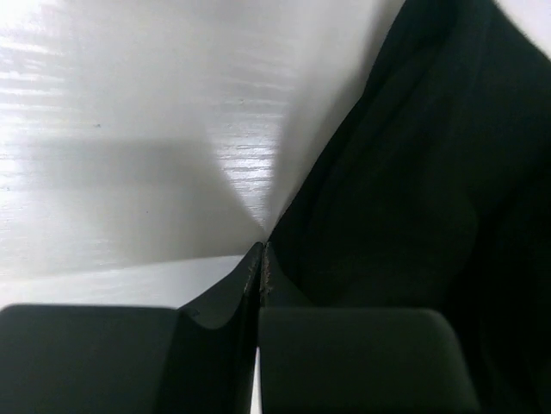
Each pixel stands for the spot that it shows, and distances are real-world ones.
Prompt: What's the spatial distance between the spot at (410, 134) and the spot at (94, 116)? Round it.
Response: 0.12 meters

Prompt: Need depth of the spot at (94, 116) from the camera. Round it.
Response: 0.10 meters

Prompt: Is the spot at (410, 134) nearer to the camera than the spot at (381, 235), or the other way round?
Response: the spot at (410, 134)

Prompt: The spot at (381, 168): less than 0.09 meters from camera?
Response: no

